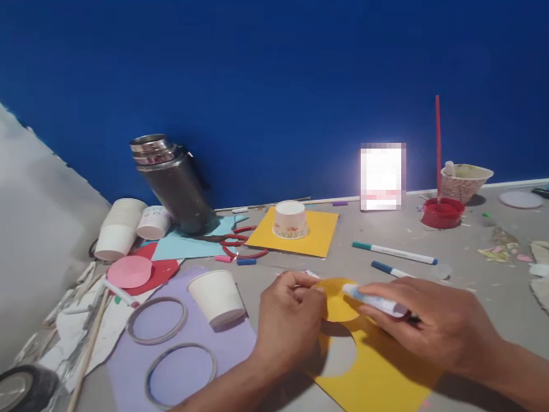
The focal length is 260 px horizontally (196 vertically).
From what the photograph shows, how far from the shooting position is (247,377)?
21.1 centimetres

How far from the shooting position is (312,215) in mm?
537

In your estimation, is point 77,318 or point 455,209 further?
point 455,209

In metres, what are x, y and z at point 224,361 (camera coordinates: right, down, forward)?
(-0.061, 0.249, 0.297)

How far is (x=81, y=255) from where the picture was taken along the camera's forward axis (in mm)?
495

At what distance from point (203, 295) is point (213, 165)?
41.8 centimetres

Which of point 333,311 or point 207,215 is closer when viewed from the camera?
point 333,311

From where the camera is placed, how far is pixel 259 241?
1.565 feet

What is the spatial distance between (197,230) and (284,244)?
18.9 centimetres

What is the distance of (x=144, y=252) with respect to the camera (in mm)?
501

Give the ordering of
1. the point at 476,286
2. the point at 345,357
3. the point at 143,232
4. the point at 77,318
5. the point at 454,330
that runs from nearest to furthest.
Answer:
the point at 454,330 < the point at 345,357 < the point at 476,286 < the point at 77,318 < the point at 143,232

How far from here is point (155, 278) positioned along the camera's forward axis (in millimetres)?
439

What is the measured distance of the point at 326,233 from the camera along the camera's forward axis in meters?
0.481

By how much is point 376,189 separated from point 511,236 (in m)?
0.234

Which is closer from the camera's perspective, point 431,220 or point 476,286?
point 476,286

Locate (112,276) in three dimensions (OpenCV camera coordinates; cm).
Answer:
(-28.3, 16.3, 44.8)

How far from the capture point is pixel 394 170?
19.32 inches

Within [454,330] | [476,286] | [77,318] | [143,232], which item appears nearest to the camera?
[454,330]

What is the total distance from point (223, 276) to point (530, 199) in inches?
23.13

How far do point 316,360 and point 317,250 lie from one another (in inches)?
8.18

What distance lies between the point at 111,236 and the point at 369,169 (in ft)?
1.649

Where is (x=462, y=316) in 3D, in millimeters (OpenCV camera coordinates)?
(148, 116, 195)

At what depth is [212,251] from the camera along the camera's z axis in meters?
0.479
